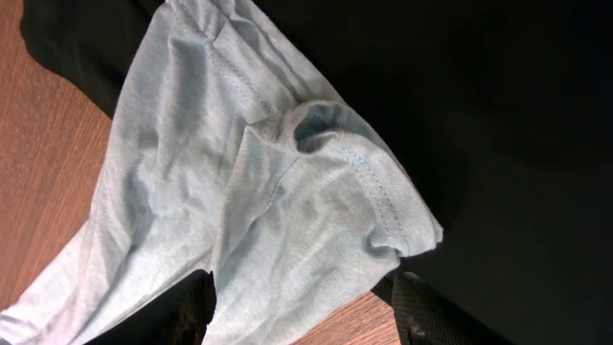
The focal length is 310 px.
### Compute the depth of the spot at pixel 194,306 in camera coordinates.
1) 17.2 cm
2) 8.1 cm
2

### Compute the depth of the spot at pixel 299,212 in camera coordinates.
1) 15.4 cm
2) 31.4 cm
1

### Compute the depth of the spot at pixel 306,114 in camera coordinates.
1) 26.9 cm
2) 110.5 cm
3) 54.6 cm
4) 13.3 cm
4

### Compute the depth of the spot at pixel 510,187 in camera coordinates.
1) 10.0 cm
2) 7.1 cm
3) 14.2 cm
3

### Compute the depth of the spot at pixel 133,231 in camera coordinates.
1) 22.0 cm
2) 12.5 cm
1

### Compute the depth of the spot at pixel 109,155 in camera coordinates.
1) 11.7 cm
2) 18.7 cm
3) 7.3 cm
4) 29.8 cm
2

